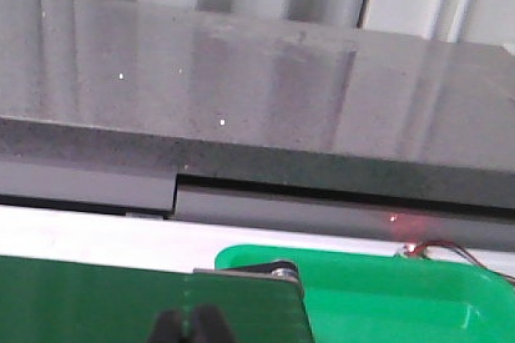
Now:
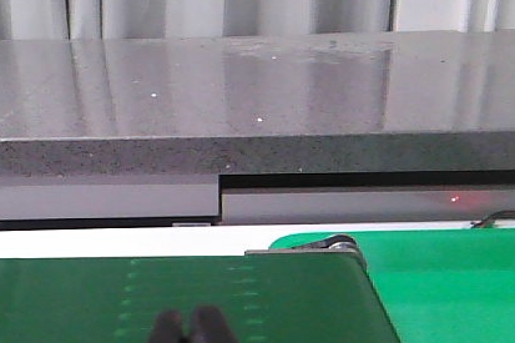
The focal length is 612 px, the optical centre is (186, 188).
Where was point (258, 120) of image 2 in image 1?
[221, 122]
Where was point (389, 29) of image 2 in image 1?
[359, 23]
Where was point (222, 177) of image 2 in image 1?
[180, 176]
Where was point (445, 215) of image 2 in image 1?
[383, 234]
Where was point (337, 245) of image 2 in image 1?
[279, 271]
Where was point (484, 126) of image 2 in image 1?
[428, 158]
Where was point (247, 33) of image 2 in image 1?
[220, 7]
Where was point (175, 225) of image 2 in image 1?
[127, 214]
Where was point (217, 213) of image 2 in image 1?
[170, 208]
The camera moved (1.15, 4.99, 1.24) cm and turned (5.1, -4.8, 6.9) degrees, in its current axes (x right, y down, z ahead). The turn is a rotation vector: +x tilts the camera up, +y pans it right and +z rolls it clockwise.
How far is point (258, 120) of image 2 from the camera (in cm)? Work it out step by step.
In image 1: (221, 122)
Lens distortion: small
Without the rotation = (221, 122) rotated by (-5.1, 4.8, -6.9) degrees = (267, 170)
Disparity in y = 170 − 120 = 50 px
Pixels from centre = 170 − 188 = -18 px
Depth = (focal length × move down − pixels from centre × move ahead) ÷ disparity = (612 × 4.99 − (-18) × 1.24) ÷ 50 = (3053.88 − (-22.32)) ÷ 50 = 3076.2 ÷ 50 = 61.5 cm
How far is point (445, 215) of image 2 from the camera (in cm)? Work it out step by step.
In image 1: (383, 234)
Lens distortion: small
Without the rotation = (383, 234) rotated by (-5.1, 4.8, -6.9) degrees = (451, 263)
Disparity in y = 263 − 215 = 48 px
Pixels from centre = 263 − 188 = 75 px
Depth = (focal length × move down − pixels from centre × move ahead) ÷ disparity = (612 × 4.99 − 75 × 1.24) ÷ 48 = (3053.88 − 93) ÷ 48 = 2960.88 ÷ 48 = 61.7 cm
